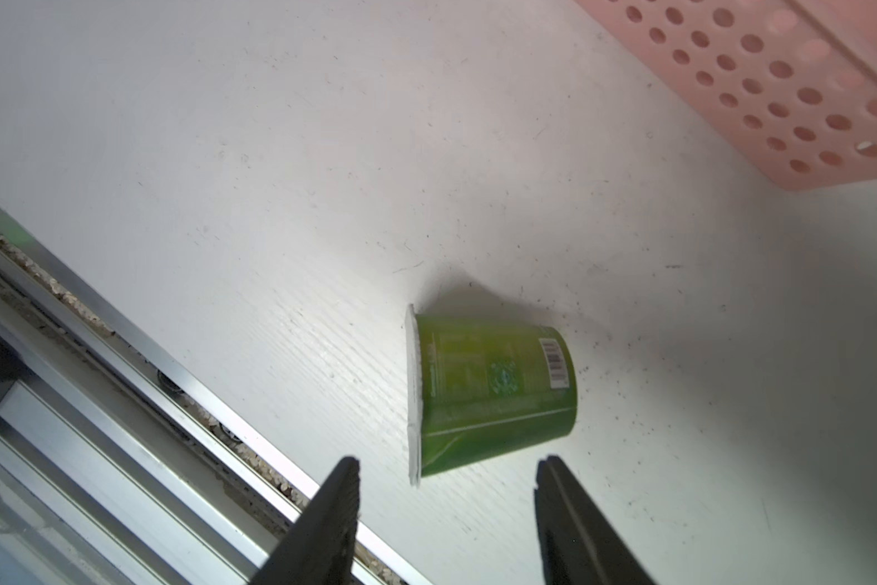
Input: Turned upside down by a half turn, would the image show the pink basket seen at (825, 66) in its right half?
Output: no
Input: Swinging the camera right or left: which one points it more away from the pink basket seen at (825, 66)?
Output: left
